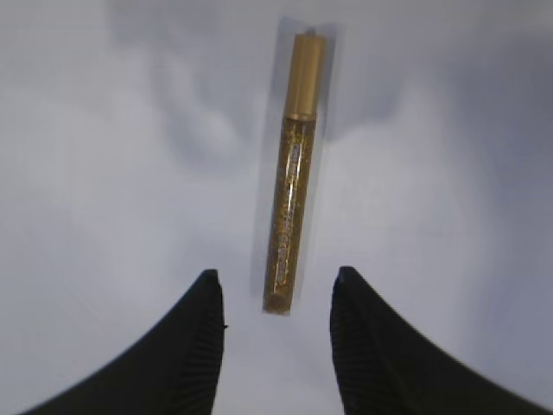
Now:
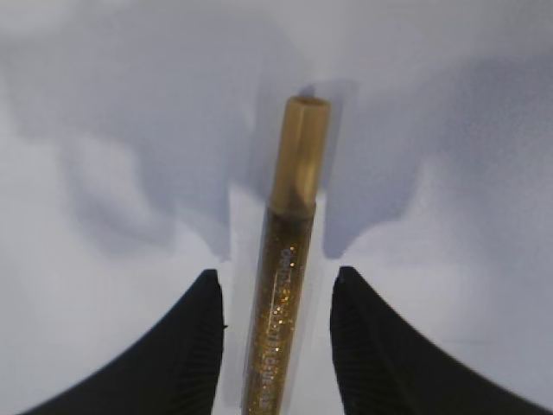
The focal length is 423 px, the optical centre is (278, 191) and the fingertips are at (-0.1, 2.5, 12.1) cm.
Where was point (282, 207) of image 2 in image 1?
[293, 113]
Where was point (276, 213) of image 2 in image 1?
[289, 117]
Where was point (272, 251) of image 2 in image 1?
[285, 147]
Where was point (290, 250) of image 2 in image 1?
[298, 145]
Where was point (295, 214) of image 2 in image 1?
[302, 118]
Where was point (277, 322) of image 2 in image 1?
[289, 204]
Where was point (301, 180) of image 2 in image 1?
[306, 92]
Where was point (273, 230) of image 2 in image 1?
[286, 130]
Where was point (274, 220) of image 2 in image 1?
[287, 123]
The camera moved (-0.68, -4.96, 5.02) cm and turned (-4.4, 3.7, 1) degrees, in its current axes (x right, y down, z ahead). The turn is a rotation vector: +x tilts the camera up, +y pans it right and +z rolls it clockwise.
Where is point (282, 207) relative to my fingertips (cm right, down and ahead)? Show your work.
In image 1: (293, 113)
Lens distortion: small
With the camera's turn undone = (293, 113) rotated by (4.4, -3.7, -1) degrees = (264, 79)
Shift in y = 79 − 207 = -128 px
Pixels from centre = 79 − 191 = -112 px
Depth = (focal length × move down − pixels from centre × move ahead) / shift = (423 × (-4.96) − (-112) × 5.02) / (-128) = (-2098.08 − (-562.24)) / (-128) = -1535.84 / (-128) = 12.0 cm
Right of the camera = (x − centre x) × depth / focal length = (282 − 278) × 12.0 / 423 = 0.1 cm
Down from the camera = (y − centre y) × depth / focal length = (207 − 191) × 12.0 / 423 = 0.5 cm
From the fingertips = (right, down, depth) − fingertips = (0.1, 0.5, 12.0) − (-0.1, 2.5, 12.1) = (0.2, -2.0, -0.1) cm
Between the fingers? no
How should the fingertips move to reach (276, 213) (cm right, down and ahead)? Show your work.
In image 1: (289, 117)
Lens distortion: small
With the camera's turn undone = (289, 117) rotated by (4.4, -3.7, -1) degrees = (260, 83)
Shift in y = 83 − 213 = -130 px
Pixels from centre = 83 − 191 = -108 px
Depth = (focal length × move down − pixels from centre × move ahead) / shift = (423 × (-4.96) − (-108) × 5.02) / (-130) = (-2098.08 − (-542.16)) / (-130) = -1555.92 / (-130) = 12.0 cm
Right of the camera = (x − centre x) × depth / focal length = (276 − 278) × 12.0 / 423 = -0.1 cm
Down from the camera = (y − centre y) × depth / focal length = (213 − 191) × 12.0 / 423 = 0.6 cm
From the fingertips = (right, down, depth) − fingertips = (-0.1, 0.6, 12.0) − (-0.1, 2.5, 12.1) = (0.0, -1.9, -0.1) cm
Between the fingers? maybe
